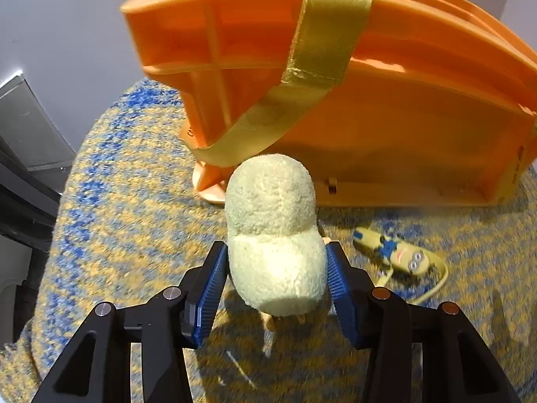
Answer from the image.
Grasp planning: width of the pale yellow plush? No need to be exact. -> Approx. 4 cm.
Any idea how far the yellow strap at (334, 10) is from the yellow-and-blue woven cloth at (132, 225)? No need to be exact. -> Approx. 18 cm.
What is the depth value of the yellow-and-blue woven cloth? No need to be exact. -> Approx. 16 cm.
